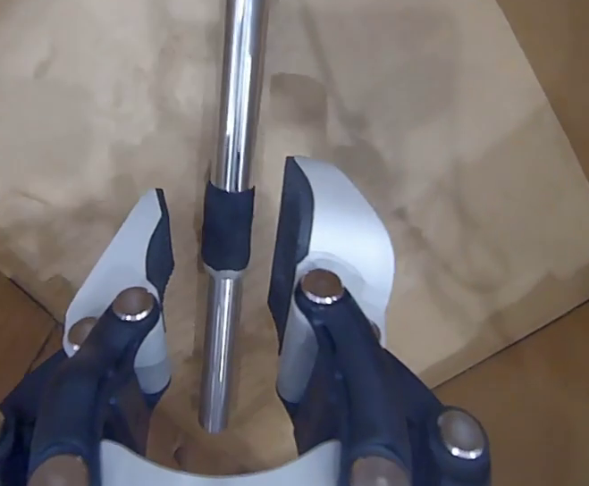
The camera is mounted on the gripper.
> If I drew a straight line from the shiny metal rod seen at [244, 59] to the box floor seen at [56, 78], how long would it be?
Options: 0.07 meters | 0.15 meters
0.07 meters
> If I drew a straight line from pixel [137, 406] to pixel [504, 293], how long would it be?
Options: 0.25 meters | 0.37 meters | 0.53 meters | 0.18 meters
0.18 meters
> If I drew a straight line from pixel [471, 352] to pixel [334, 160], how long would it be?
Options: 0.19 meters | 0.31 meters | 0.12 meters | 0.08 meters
0.12 meters
